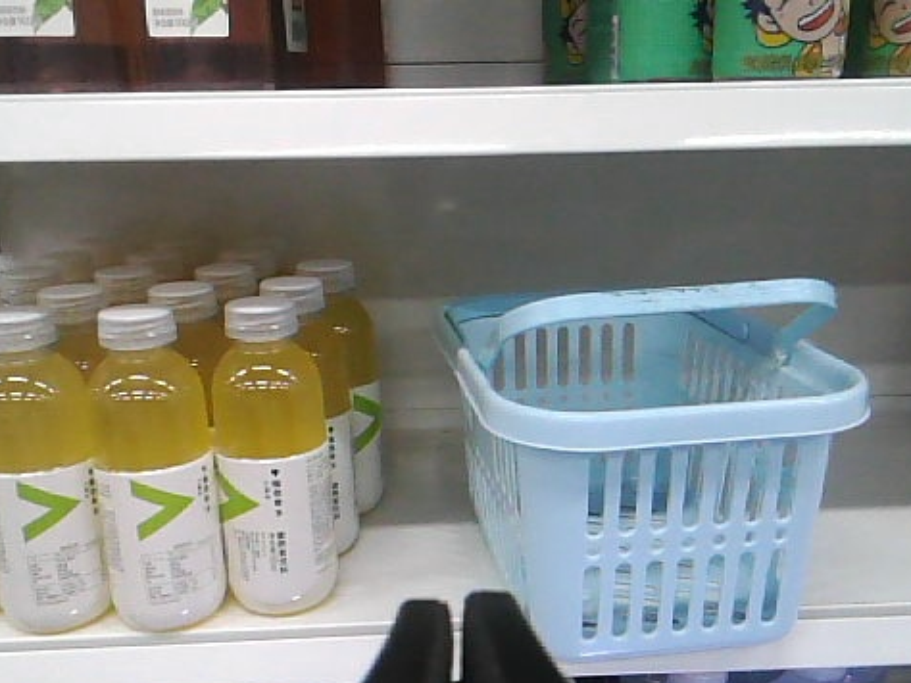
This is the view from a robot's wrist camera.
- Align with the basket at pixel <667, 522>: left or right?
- Right.
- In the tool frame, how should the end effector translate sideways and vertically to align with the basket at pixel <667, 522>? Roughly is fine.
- 5 in right, 6 in down.
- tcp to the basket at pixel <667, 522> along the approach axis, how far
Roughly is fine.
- Around 13 in.
